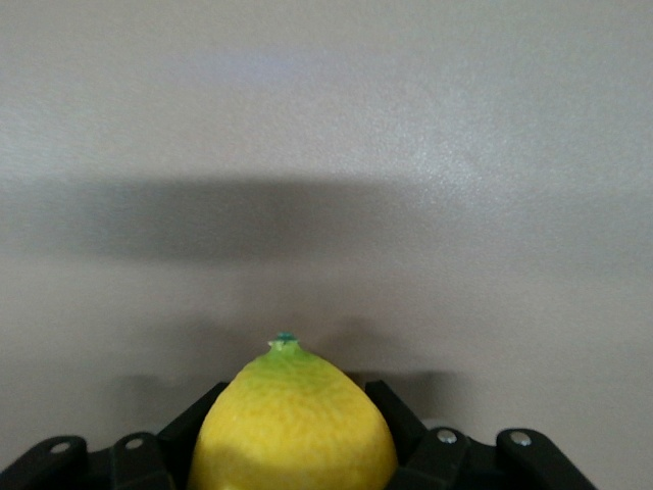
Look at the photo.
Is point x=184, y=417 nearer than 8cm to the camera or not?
no
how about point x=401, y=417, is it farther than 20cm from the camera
no
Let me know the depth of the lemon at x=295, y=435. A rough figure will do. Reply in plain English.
The camera sees the lemon at x=295, y=435 at a depth of 10cm.
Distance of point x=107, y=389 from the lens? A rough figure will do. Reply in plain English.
Point x=107, y=389 has a depth from the camera of 15cm.
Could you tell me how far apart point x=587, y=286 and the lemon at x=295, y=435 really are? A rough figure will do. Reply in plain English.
From point x=587, y=286 to the lemon at x=295, y=435 it is 11cm.
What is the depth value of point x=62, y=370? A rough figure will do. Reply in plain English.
The distance from the camera to point x=62, y=370 is 15cm.
